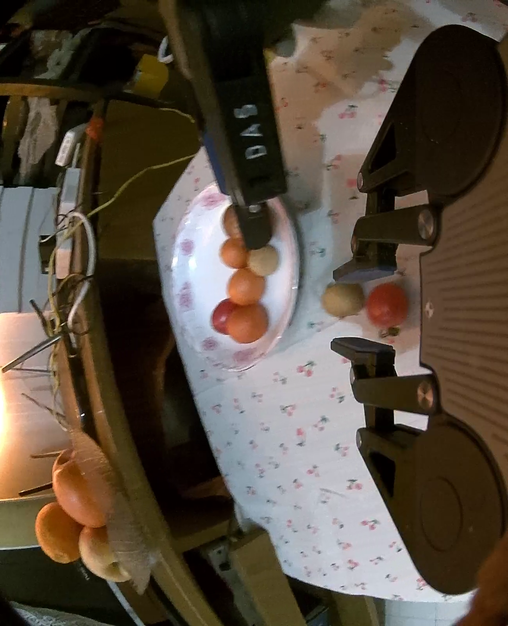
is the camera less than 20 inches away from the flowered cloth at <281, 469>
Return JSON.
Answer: {"answer": true}
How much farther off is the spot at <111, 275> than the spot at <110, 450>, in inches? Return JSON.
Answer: {"answer_in": 5.1}
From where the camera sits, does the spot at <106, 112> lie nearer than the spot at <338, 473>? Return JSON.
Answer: {"answer": false}
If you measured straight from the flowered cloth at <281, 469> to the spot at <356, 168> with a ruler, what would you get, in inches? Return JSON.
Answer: {"answer_in": 11.1}
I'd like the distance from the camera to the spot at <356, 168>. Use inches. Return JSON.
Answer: {"answer_in": 7.6}
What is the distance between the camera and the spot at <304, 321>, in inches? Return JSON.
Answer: {"answer_in": 9.4}
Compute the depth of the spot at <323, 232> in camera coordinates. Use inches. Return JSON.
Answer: {"answer_in": 8.6}
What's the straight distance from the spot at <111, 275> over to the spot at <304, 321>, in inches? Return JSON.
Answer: {"answer_in": 12.8}
